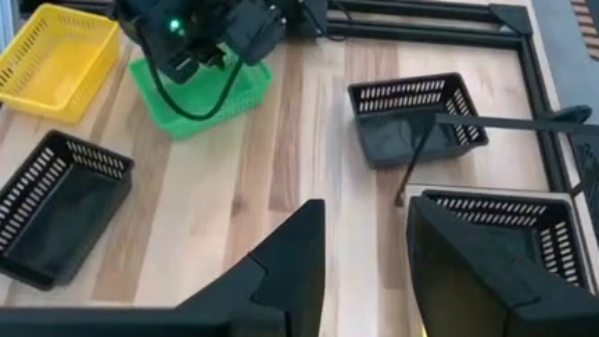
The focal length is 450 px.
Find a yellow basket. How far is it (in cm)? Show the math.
Location: (46, 75)
Edge pixels: (15, 38), (98, 89)
Apparent size = √((98 − 15)² + (89 − 38)²) = 97 px
Actual size ≈ 12.5 cm
Distance from the camera = focal length × actual size / apparent size = 450 × 12.5 / 97 = 58.0 cm
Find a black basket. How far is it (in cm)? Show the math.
Location: (31, 237)
Edge pixels: (7, 182), (96, 241)
Apparent size = √((96 − 7)² + (241 − 182)²) = 107 px
Actual size ≈ 11.4 cm
Distance from the camera = focal length × actual size / apparent size = 450 × 11.4 / 107 = 47.9 cm
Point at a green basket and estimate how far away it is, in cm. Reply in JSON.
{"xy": [194, 94], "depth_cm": 60.6}
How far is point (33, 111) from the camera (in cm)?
56.4
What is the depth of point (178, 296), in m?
0.48
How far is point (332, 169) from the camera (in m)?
0.57
